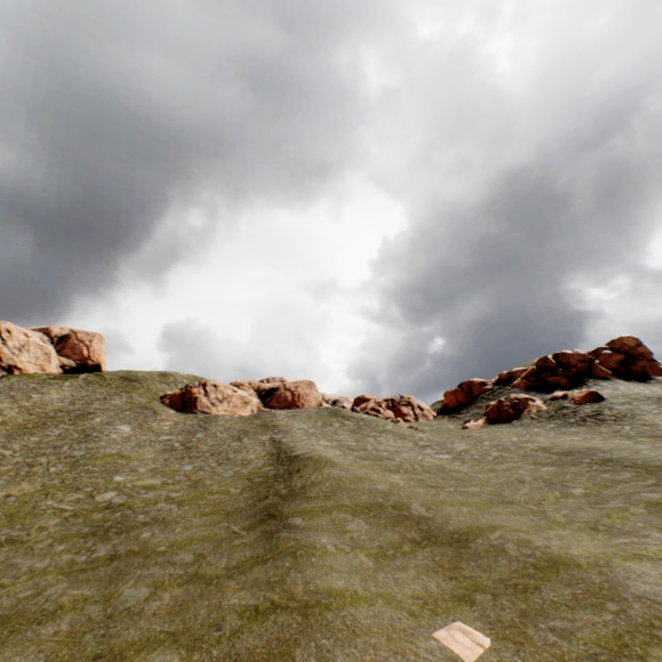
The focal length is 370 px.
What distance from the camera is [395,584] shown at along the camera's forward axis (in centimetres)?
1162

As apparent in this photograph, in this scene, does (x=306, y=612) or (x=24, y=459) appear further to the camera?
(x=24, y=459)

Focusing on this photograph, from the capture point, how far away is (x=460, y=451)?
3147 cm

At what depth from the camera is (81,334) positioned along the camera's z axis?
7351 centimetres

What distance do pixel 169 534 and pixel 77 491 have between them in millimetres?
11537

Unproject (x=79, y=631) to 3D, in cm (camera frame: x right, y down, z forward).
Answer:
(-765, 917, 1053)

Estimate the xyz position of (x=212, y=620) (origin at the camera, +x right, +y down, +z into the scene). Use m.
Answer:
(-3.43, 8.42, 10.18)

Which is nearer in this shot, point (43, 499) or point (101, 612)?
point (101, 612)

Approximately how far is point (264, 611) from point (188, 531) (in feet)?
27.4

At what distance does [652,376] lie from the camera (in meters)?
50.0

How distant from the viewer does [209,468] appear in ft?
90.3

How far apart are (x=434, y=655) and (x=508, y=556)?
566 centimetres

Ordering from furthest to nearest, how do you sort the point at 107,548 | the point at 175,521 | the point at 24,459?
the point at 24,459 > the point at 175,521 > the point at 107,548

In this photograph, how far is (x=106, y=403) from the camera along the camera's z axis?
167ft

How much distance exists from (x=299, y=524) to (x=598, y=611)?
413 inches

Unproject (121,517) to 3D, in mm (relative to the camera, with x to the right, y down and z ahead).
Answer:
(-11571, 10380, 19413)

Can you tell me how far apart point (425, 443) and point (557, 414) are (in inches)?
617

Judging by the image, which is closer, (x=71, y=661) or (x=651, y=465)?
(x=71, y=661)

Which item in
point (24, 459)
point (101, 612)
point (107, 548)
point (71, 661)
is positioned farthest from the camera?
point (24, 459)

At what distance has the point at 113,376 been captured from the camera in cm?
6789

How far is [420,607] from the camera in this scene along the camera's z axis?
10.5 m

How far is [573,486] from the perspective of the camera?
65.5 feet

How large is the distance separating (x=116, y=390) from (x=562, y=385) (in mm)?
66808
